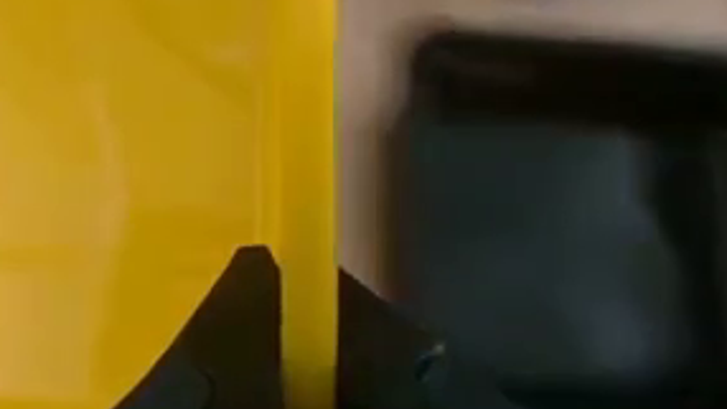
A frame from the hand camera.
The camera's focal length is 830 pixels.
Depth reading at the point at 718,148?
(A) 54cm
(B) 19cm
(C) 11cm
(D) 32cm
(D) 32cm
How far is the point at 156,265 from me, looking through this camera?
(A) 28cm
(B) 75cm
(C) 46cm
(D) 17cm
(D) 17cm
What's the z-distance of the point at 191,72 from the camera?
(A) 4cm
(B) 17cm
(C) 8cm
(B) 17cm
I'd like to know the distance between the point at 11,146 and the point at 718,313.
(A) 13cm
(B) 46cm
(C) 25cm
(C) 25cm
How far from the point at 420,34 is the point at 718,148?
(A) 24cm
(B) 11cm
(B) 11cm
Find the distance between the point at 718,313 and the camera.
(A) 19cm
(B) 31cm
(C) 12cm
(B) 31cm
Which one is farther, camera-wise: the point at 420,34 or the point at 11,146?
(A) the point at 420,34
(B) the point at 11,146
(A) the point at 420,34
